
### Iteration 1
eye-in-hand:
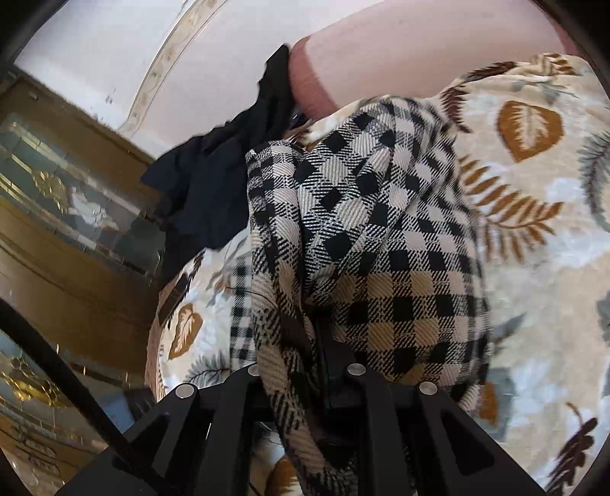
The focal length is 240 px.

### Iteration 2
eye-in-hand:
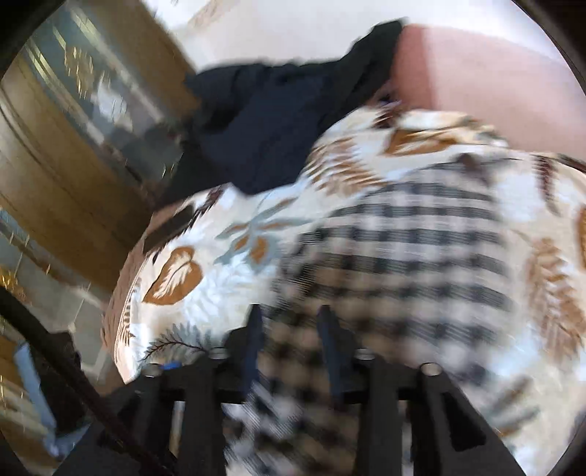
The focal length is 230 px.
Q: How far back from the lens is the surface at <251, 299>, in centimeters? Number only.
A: 23.7
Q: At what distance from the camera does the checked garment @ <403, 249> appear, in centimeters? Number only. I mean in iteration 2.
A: 19.1
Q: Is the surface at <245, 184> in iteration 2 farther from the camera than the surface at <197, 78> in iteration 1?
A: Nope
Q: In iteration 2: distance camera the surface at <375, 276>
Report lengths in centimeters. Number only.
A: 18.7
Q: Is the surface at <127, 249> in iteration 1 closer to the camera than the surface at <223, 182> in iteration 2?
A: Nope
